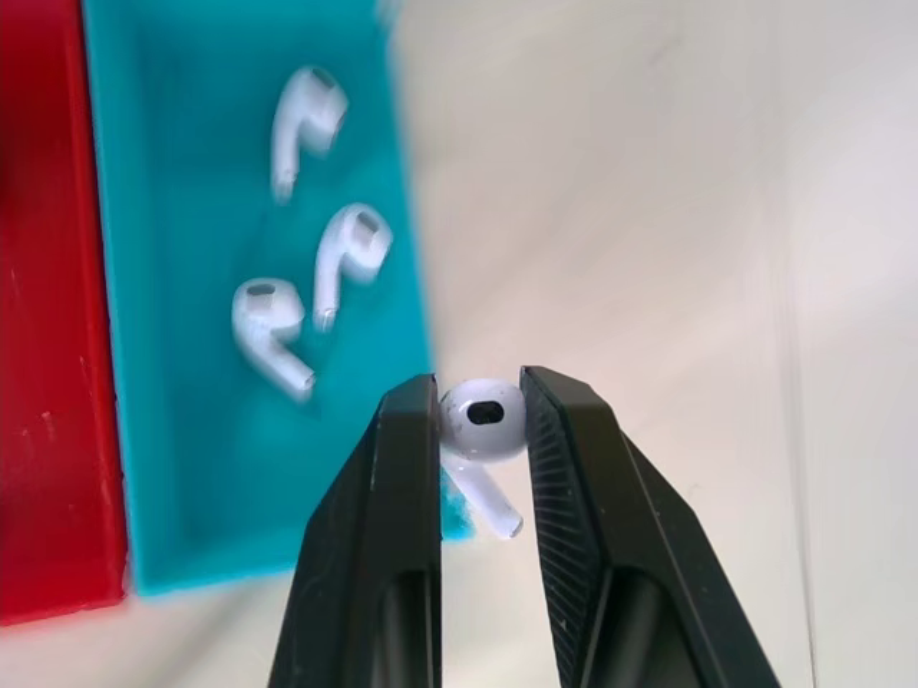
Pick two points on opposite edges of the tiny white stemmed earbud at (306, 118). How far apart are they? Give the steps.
Actual span ~ 4.3 cm
Opposite edges: (272, 187), (329, 74)
Span in the image = sqrt((329 - 272)**2 + (187 - 74)**2) = 127 px
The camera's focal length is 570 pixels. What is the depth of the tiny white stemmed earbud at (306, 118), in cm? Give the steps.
Depth = focal length * actual span / span in the image = 570 * 4.3 / 127 = 19.3 cm
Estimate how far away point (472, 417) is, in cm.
9.8
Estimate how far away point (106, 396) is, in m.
0.168
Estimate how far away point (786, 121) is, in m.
0.257
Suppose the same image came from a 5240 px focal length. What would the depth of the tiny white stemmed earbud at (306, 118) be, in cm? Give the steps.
Depth = focal length * actual span / span in the image = 5240 * 4.3 / 127 = 177.4 cm
